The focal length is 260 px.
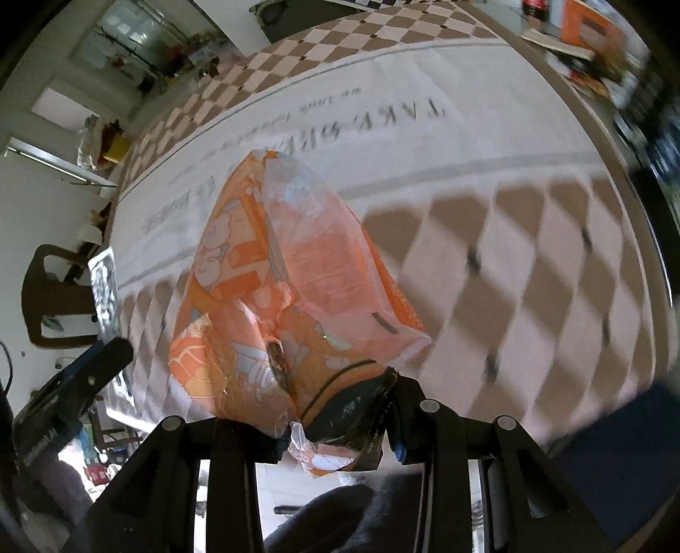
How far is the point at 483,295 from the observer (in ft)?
0.596

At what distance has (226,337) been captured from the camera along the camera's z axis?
2.76 inches

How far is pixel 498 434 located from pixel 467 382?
0.412 ft

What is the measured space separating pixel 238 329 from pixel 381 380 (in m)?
0.047

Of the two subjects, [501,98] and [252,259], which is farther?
[501,98]

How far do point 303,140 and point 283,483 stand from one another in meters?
0.371

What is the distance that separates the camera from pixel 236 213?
0.079 metres

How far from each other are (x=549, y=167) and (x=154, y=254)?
1.684ft

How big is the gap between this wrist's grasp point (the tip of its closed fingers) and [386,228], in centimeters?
12.6

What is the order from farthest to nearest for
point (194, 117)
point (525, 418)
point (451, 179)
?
point (194, 117)
point (451, 179)
point (525, 418)

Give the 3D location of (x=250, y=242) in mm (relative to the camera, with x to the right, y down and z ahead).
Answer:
(-27, -14, 76)

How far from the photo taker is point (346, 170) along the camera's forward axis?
235mm

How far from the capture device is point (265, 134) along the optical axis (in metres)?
0.283

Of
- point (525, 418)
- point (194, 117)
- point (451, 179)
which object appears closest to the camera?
point (525, 418)

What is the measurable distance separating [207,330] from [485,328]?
0.187 m

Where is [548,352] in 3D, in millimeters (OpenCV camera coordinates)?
(166, 52, 156)

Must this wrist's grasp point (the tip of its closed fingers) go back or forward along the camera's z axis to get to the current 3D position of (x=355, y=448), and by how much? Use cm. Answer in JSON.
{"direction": "back", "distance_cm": 4.5}

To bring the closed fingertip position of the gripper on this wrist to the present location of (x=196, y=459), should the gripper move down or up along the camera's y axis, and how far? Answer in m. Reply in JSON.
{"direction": "down", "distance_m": 0.020}

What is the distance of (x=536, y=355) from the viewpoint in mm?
159

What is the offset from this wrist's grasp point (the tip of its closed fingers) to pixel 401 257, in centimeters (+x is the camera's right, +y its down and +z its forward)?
(4.8, -6.0, 7.7)

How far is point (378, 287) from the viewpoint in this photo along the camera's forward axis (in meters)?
0.088

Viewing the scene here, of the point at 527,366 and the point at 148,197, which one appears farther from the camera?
the point at 148,197

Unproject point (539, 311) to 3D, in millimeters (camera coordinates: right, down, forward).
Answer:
(158, 19, 164)

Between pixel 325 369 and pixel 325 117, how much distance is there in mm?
286

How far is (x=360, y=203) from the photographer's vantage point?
0.738 ft

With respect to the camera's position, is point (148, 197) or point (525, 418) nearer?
point (525, 418)

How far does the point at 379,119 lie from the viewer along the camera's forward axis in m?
0.233
